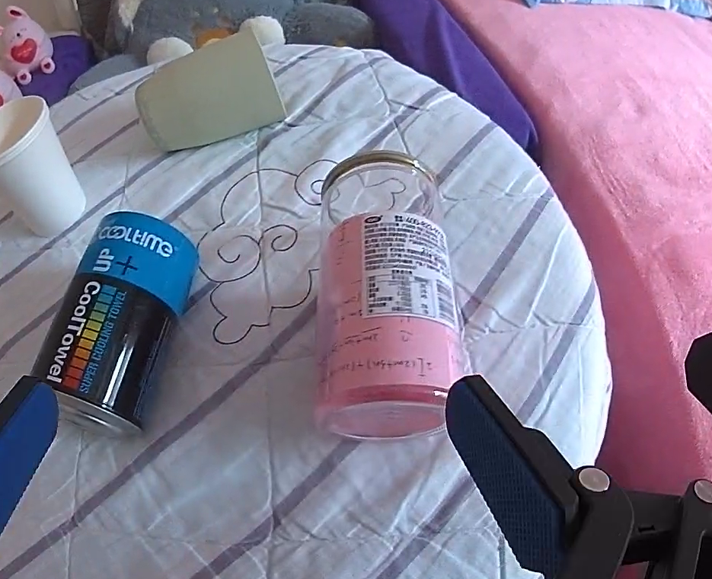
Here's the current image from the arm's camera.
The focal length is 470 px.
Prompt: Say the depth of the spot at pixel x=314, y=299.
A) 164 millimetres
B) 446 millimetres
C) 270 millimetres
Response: C

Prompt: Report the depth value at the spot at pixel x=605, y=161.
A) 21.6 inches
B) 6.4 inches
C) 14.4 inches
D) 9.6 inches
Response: A

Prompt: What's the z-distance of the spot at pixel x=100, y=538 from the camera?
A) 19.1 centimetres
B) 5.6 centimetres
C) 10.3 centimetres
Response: A

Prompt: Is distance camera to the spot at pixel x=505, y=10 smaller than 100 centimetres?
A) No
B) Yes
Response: B

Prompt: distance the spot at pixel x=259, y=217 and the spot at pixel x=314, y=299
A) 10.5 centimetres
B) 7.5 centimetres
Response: B

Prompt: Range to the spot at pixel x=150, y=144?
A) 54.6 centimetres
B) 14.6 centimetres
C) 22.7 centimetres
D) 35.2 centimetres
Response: D

